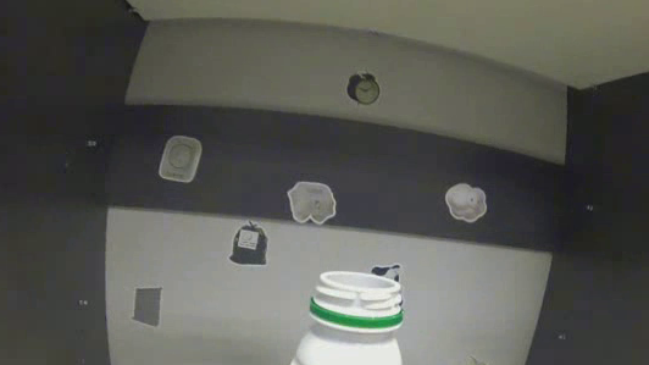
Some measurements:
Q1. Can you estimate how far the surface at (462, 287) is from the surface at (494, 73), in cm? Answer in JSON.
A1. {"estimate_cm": 26.9}

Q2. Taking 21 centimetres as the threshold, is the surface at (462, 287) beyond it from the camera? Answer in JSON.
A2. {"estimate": true}

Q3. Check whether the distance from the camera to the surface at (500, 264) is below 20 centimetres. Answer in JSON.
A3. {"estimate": false}

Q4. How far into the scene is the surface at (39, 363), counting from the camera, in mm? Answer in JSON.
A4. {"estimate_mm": 202}

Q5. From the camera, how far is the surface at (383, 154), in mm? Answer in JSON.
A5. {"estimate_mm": 373}

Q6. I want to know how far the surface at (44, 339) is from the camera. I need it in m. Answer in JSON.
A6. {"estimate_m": 0.216}

